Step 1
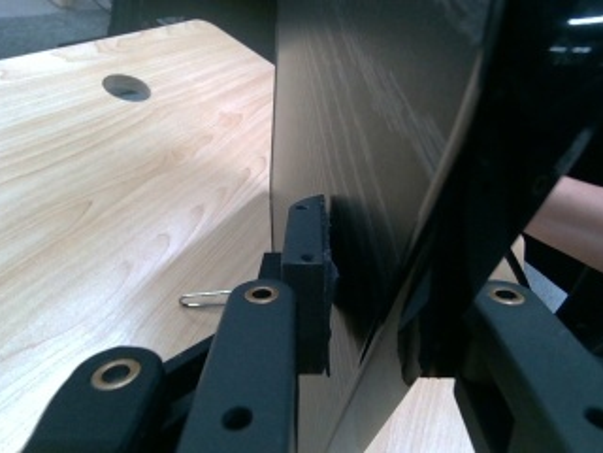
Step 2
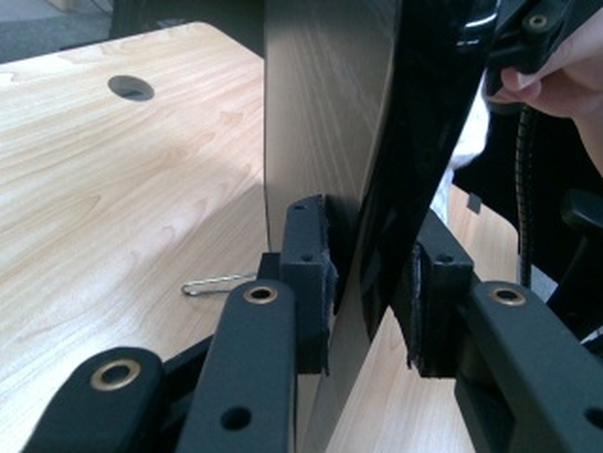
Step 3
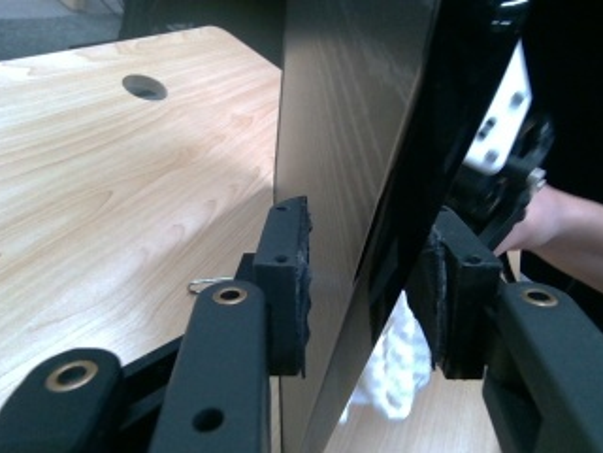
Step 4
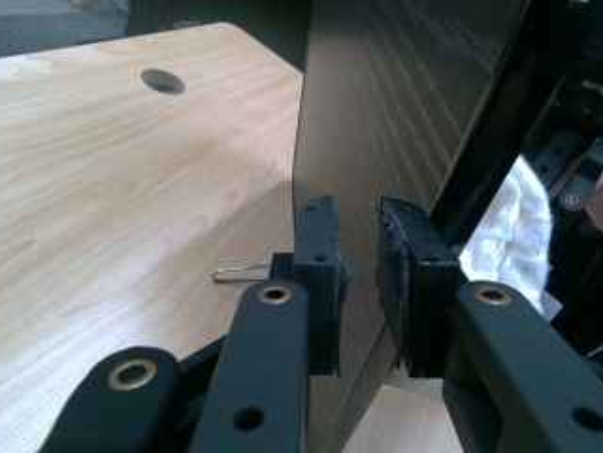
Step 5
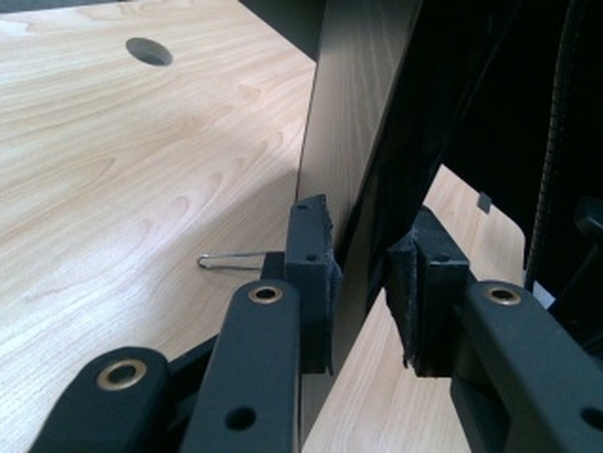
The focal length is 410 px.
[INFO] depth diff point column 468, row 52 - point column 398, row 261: -2 cm
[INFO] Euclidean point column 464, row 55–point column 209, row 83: 44 cm
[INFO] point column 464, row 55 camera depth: 6 cm
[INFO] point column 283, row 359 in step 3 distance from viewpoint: 8 cm
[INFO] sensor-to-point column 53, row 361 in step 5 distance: 23 cm
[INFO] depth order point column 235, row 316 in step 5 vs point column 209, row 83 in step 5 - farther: point column 209, row 83 in step 5
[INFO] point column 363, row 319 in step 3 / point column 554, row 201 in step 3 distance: 26 cm
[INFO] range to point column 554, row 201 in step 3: 28 cm
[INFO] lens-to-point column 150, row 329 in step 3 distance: 29 cm
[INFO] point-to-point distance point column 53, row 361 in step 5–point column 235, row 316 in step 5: 22 cm
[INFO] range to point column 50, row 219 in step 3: 31 cm
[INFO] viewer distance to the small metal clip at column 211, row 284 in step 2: 34 cm
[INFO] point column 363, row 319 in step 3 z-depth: 9 cm
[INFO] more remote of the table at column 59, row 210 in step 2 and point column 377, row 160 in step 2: the table at column 59, row 210 in step 2
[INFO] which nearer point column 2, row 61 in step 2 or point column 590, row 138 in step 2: point column 590, row 138 in step 2
